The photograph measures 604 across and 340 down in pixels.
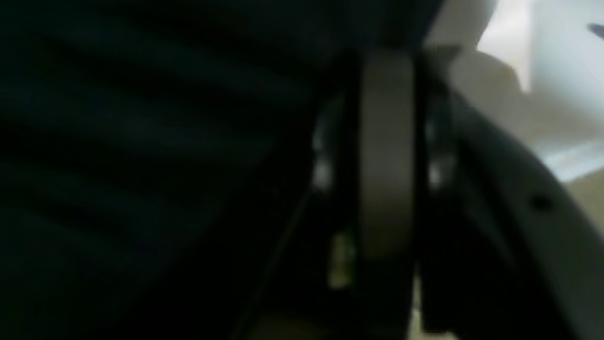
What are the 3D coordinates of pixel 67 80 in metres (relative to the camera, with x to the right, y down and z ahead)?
(-0.048, -0.019, 0.144)

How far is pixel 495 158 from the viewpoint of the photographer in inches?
3.40

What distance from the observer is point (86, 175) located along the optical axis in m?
0.15

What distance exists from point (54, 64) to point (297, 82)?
0.05 m

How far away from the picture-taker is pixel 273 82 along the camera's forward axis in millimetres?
133

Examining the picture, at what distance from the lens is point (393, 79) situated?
9.8cm

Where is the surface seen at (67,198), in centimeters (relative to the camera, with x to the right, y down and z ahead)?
(-5.1, 0.6, 15.4)

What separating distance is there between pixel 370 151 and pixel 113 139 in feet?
0.24

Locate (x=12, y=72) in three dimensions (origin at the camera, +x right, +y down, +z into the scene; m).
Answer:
(-0.060, -0.021, 0.147)

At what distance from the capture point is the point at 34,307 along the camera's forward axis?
0.535 feet

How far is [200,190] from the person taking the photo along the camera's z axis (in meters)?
0.15

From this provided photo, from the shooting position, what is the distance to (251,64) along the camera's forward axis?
132 mm

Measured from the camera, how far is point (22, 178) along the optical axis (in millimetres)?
155

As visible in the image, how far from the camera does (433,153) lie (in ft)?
0.30
